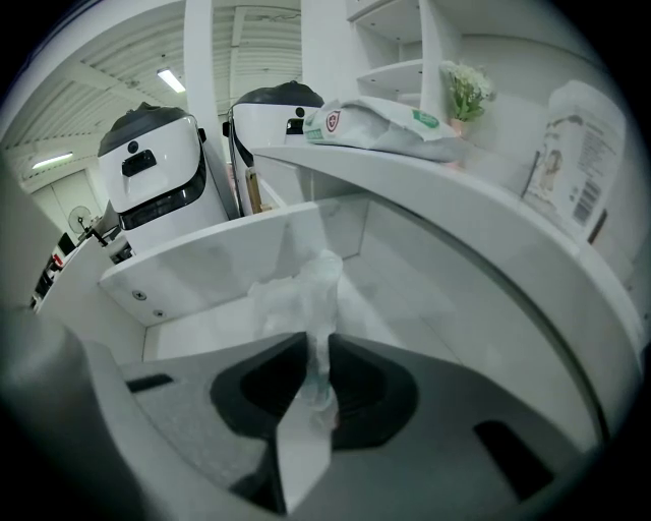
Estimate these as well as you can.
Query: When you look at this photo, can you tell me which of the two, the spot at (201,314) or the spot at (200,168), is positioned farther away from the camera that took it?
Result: the spot at (200,168)
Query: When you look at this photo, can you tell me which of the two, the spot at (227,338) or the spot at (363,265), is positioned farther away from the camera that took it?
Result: the spot at (363,265)
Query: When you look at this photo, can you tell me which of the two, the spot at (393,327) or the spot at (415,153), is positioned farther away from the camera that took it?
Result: the spot at (393,327)
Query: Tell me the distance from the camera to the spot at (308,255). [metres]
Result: roughly 0.163 m
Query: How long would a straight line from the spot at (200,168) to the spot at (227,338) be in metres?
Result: roughly 0.885 m
